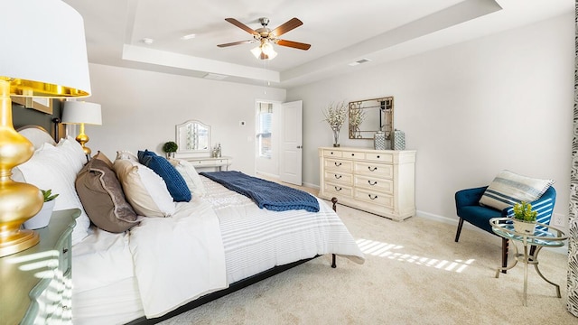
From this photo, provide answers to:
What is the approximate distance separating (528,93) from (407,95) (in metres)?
1.44

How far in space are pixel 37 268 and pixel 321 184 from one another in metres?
4.56

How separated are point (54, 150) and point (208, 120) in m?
4.06

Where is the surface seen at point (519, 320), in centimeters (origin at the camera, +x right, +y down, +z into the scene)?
(149, 102, 172)

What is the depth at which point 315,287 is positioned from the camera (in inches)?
81.9

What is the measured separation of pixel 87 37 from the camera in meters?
3.18

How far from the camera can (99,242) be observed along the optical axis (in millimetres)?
1398

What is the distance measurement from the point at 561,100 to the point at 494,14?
1.10 meters

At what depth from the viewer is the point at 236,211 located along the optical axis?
190 cm

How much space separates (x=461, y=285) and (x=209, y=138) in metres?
4.83

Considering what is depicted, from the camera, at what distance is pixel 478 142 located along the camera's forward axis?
3.35 m

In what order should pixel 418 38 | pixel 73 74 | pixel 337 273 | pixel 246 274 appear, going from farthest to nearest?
pixel 418 38 → pixel 337 273 → pixel 246 274 → pixel 73 74

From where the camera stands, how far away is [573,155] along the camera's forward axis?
5.82 ft

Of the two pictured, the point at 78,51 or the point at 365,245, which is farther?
the point at 365,245

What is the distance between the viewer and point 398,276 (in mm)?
2258

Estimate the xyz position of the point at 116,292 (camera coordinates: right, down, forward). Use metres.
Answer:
(-0.88, 0.66, 1.35)

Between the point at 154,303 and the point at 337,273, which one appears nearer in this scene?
the point at 154,303

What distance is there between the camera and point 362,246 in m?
2.88

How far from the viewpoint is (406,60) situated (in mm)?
4066

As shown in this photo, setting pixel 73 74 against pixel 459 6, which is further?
pixel 459 6

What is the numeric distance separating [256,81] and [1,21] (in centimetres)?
528

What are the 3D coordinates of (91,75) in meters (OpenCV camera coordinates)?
(-3.26, -1.44, 4.39)

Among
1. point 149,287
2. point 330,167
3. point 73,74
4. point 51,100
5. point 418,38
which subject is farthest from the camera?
point 330,167
